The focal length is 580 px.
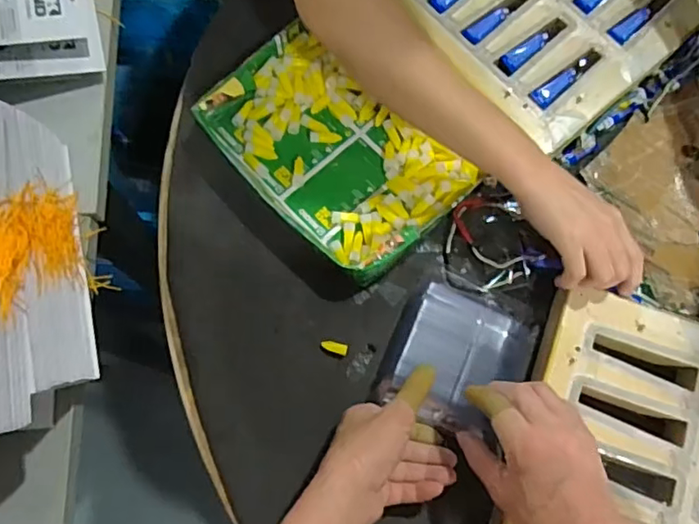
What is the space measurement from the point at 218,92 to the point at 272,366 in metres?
0.267

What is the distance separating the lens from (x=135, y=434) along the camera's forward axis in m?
1.200

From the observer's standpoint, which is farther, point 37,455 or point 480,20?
point 480,20

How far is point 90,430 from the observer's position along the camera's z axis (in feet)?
3.822

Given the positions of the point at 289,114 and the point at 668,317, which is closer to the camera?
the point at 668,317

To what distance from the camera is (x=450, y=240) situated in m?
0.565

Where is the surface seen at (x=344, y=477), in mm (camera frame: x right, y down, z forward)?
(-3, 152, 409)

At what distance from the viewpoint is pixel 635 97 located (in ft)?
1.956

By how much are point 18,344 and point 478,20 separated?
0.514 m

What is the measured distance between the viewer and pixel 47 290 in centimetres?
47.2

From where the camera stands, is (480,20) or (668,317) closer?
(668,317)

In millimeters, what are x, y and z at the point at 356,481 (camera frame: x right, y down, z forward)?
(5, 154, 410)

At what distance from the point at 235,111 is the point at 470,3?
268mm

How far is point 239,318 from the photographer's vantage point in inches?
21.75

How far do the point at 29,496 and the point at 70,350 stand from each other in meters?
0.125

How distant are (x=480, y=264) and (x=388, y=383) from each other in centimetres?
14.8

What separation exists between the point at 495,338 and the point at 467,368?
0.143ft

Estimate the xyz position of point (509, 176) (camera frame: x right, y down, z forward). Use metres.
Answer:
(0.135, -0.072, 0.488)

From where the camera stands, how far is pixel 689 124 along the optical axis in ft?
2.004

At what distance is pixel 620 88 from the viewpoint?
583 millimetres

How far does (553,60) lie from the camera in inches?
23.15
